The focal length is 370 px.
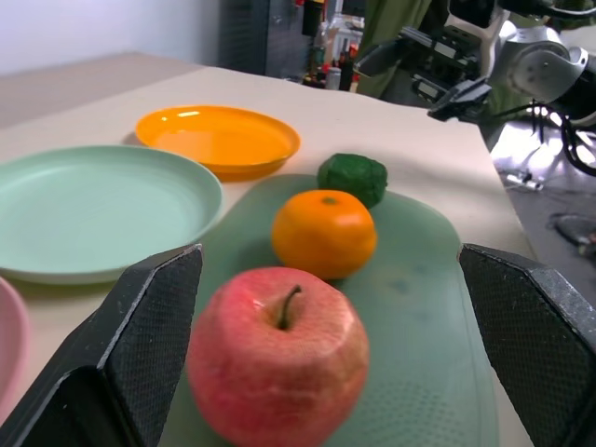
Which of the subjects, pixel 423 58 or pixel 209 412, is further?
pixel 423 58

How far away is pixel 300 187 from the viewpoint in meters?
0.388

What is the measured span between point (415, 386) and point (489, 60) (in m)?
0.286

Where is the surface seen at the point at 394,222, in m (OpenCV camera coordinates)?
(0.092, -0.003, 0.350)

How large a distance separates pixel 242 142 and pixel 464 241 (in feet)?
0.964

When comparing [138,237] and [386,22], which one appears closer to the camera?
[138,237]

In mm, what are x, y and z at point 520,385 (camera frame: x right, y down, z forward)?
(46, 33, 75)

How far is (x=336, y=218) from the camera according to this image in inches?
9.36

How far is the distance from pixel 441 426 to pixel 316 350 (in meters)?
0.102

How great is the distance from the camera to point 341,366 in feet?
0.449

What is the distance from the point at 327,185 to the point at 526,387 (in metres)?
0.272

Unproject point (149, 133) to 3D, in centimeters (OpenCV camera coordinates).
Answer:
(-17.8, -11.0, 43.5)

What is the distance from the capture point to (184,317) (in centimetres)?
8.7

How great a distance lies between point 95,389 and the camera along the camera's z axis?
0.057 m

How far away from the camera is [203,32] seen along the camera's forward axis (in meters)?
1.110

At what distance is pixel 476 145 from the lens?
1.931 ft

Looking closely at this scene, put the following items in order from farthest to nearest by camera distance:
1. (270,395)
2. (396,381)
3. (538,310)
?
(396,381)
(270,395)
(538,310)

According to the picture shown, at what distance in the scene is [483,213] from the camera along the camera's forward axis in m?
0.389

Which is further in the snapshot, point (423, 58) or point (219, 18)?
point (219, 18)

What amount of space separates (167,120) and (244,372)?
0.423 metres

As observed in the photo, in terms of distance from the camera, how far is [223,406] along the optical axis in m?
0.131

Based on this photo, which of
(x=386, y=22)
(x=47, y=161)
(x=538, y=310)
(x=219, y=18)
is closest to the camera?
(x=538, y=310)

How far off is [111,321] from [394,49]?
350mm
